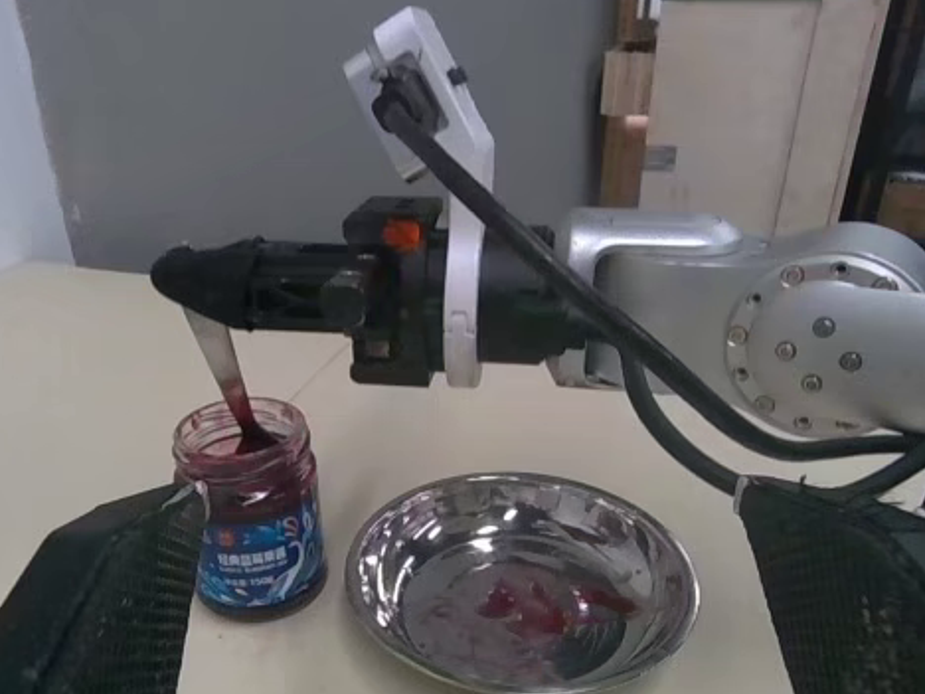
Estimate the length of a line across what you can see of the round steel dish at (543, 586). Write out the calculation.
Real size: about 13.8 cm
Opposite edges: (346, 586), (698, 586)
Size in pixels = 698 - 346 = 352 px
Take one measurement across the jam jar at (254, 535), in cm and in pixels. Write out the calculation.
Real size: about 7.8 cm
Opposite edges: (240, 432), (266, 618)
Size in pixels = sqrt((266 - 240)^2 + (618 - 432)^2) = 188 px
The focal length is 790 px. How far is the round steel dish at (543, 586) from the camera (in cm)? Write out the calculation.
Distance from the camera = focal length * real size / size in pixels = 790 * 13.8 / 352 = 31.0 cm
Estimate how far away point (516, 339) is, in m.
0.244
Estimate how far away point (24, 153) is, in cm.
79.7
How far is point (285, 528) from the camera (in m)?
0.306
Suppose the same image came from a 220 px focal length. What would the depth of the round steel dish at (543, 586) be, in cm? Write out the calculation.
Distance from the camera = focal length * real size / size in pixels = 220 * 13.8 / 352 = 8.6 cm
